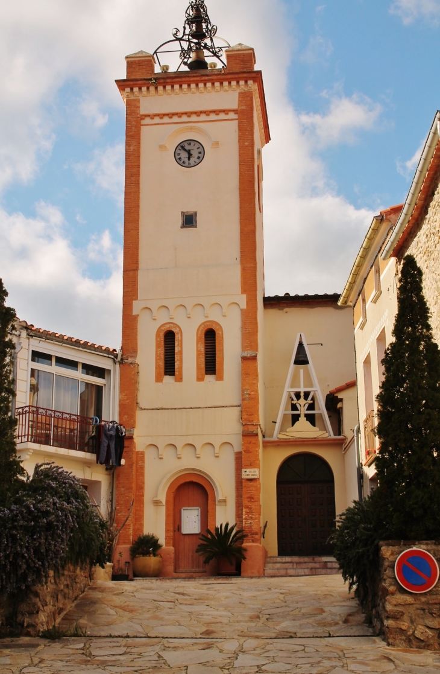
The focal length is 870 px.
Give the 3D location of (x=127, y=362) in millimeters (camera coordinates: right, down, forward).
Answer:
(-2789, 763, 26344)

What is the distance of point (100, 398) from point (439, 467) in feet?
52.1

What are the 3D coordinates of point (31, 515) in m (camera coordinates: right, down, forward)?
(-2.71, 2.56, 12.58)

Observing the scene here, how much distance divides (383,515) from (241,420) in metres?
13.9

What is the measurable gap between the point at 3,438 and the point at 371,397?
386 inches

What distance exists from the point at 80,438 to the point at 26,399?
7.06ft

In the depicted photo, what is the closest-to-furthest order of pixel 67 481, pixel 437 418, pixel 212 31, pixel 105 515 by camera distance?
1. pixel 437 418
2. pixel 67 481
3. pixel 105 515
4. pixel 212 31

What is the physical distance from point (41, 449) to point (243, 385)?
6.27 metres

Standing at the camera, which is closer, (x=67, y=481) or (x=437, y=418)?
(x=437, y=418)

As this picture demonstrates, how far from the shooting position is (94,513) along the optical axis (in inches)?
562

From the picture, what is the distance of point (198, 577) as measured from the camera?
888 inches

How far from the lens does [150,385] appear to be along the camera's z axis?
26.2 metres

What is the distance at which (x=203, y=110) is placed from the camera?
94.2 feet

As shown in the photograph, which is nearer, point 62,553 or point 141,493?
point 62,553

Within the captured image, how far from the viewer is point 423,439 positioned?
11.5m

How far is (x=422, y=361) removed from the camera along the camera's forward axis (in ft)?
38.8

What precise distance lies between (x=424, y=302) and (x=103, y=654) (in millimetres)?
6295

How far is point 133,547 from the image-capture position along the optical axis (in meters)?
24.3

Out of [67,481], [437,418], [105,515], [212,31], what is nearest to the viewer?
[437,418]

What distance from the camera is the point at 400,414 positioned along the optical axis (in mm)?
11703

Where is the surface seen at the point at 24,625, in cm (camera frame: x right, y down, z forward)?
(-267, 394, 1195)

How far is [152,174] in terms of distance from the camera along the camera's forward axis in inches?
1119

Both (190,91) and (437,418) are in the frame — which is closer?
(437,418)
